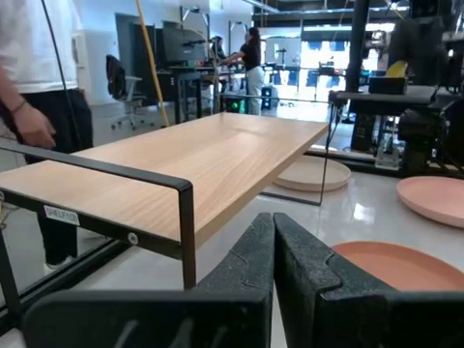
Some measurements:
**Question:** How far should you strafe to line up with the terracotta plate at (414, 272) in inches?
**Answer:** Right 7.5 inches

**Question:** In the wrist camera image, does the gripper need to move up or down to point straight at the terracotta plate at (414, 272)?
**Answer:** Down

